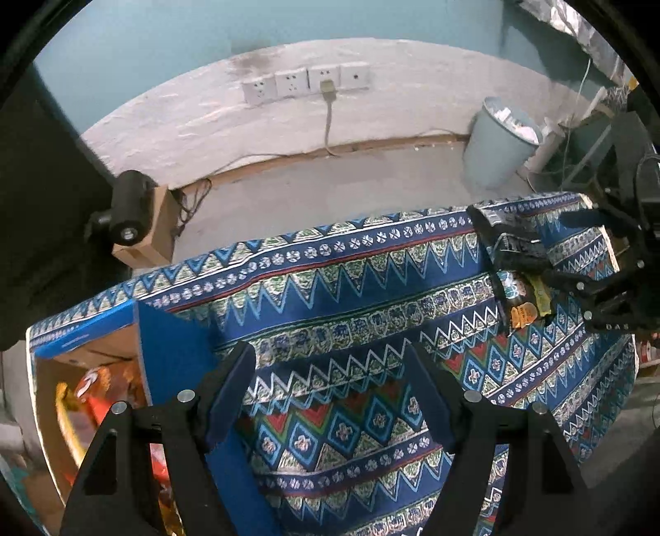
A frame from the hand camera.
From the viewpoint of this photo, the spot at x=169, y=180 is 68 cm away.
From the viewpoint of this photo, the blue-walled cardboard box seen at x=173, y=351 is 15 cm away.
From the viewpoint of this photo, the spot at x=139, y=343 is 12 cm away.
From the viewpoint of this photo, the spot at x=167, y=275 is 24 cm away.
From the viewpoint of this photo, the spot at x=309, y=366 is 20 cm away.
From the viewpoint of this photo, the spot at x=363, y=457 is 18 cm away.
